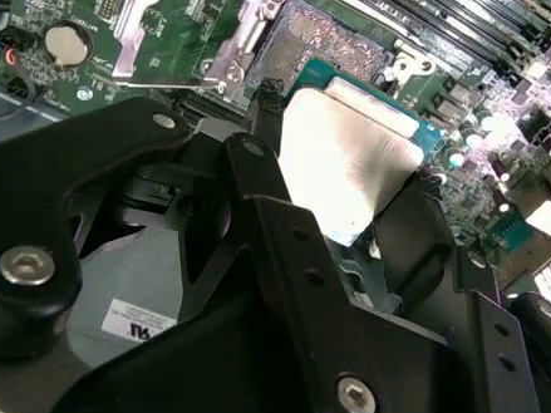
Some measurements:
<question>From where this photo was taken, how far away is the coin battery near (65, 43)?</question>
<answer>9.5 inches</answer>
<question>From where this photo was taken, how far away is the cpu cover near (183, 14)?</question>
<answer>9.4 inches</answer>
<question>Does the coin battery near (65, 43) measure less than 2 inches from side to side?</question>
<answer>Yes</answer>
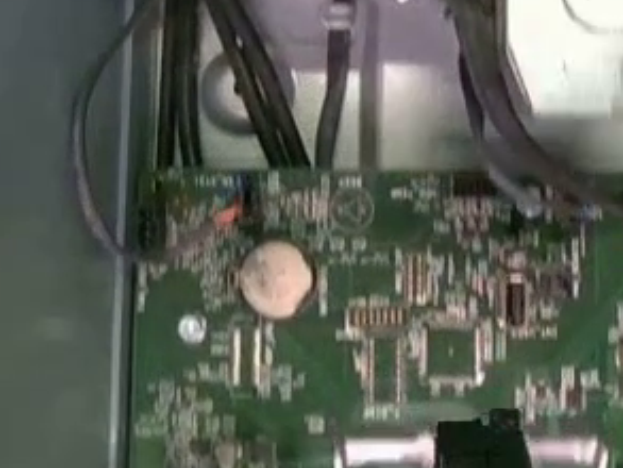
<question>From where this photo was taken, how far away is the coin battery near (273, 273)?</question>
<answer>9.1 inches</answer>
